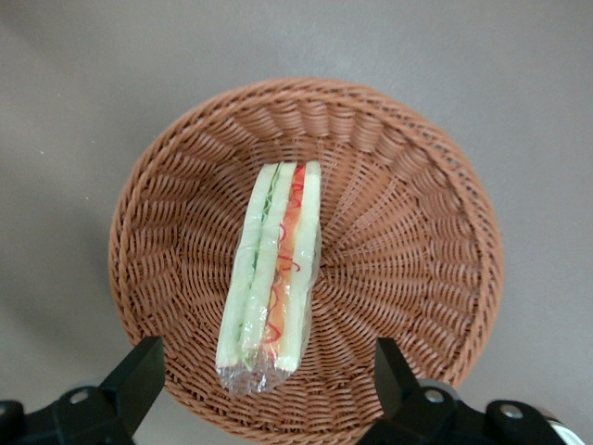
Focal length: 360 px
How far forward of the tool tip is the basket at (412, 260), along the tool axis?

That'd be 136 mm.

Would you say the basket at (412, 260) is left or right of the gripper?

The answer is right.

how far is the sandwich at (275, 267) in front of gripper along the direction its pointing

Roughly 63 mm ahead of the tips.

